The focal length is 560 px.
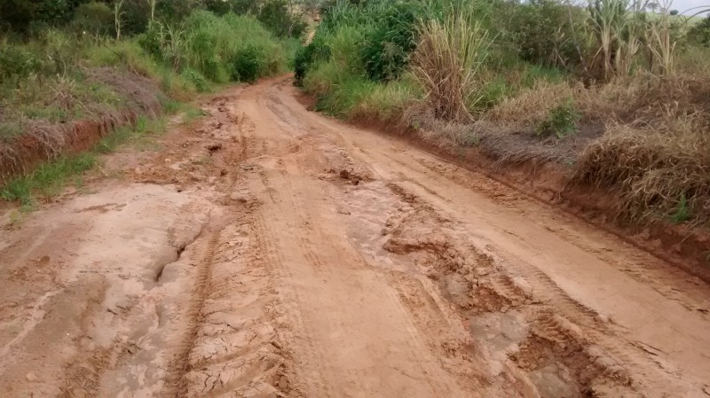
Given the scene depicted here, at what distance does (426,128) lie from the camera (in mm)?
7770

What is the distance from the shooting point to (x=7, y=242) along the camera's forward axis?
4.20 metres

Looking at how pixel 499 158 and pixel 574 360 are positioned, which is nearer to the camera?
pixel 574 360

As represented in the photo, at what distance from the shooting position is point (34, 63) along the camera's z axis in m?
7.37

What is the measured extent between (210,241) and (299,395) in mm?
2113

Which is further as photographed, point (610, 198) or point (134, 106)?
point (134, 106)

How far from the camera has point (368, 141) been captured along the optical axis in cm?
802

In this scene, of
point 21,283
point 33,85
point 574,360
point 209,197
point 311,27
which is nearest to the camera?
point 574,360

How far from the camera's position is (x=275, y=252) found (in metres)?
4.20

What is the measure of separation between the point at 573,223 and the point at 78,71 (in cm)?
726

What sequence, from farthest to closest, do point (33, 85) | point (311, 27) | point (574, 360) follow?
point (311, 27), point (33, 85), point (574, 360)

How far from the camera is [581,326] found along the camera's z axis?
3262mm

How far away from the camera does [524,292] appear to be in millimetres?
3645

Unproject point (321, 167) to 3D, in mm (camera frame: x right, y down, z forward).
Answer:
(-390, -375, 6527)

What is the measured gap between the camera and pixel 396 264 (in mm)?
4145

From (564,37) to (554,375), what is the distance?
7.67 m

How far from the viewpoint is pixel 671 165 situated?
14.1 feet

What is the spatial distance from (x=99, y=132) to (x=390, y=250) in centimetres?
451

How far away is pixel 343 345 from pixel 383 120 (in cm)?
603

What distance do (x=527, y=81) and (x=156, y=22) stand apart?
30.1ft

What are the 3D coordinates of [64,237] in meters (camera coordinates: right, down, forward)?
(-2.24, 0.29, 4.28)

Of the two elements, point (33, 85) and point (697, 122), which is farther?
point (33, 85)

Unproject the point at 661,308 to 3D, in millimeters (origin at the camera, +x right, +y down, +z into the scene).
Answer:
(1882, 670, 3416)
